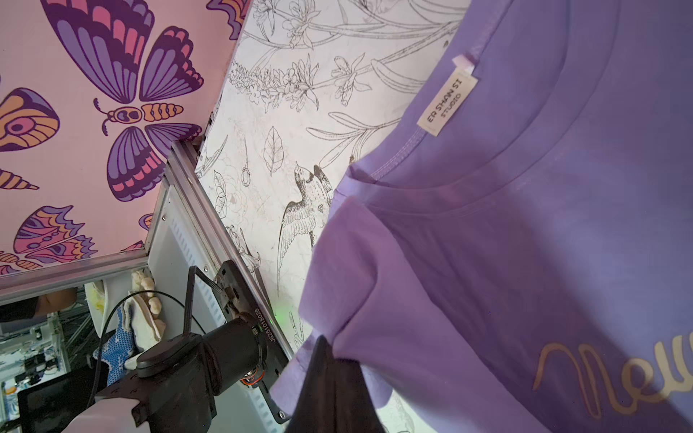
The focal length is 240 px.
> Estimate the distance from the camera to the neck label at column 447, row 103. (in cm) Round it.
17
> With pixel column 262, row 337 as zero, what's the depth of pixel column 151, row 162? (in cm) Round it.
10
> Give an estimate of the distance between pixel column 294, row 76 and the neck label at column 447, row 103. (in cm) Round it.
15
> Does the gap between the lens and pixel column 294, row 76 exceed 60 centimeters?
no
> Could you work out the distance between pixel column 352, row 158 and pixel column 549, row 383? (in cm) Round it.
20
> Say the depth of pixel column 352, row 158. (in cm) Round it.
22
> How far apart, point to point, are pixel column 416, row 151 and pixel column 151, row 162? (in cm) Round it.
43
